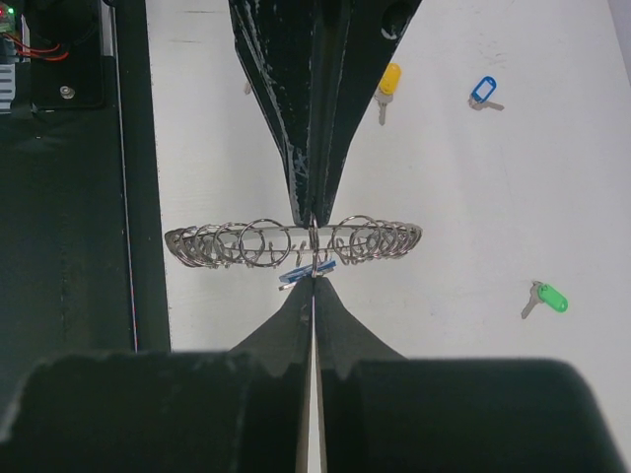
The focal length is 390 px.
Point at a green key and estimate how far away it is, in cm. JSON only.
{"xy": [550, 296], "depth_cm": 49.5}
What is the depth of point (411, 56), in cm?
51.9
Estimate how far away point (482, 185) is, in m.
0.51
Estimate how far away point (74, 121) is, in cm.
41.2
